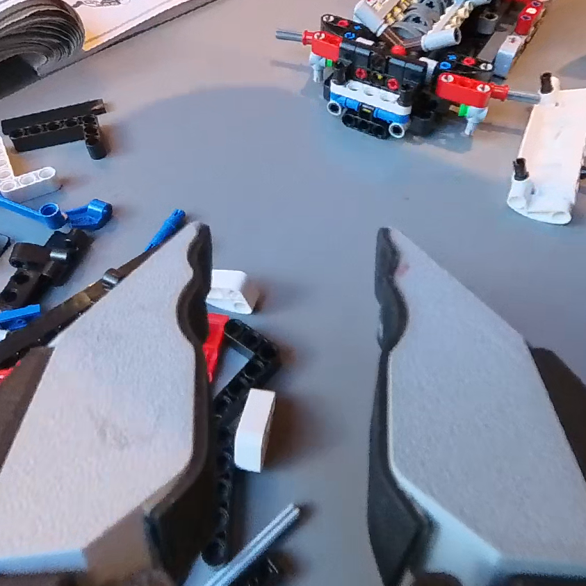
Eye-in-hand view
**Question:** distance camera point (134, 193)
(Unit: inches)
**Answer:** 9

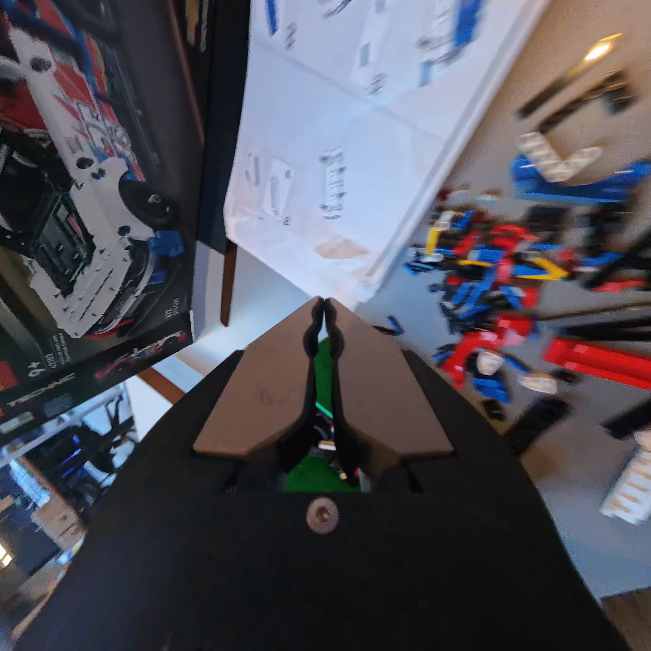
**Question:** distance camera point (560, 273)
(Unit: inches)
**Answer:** 8

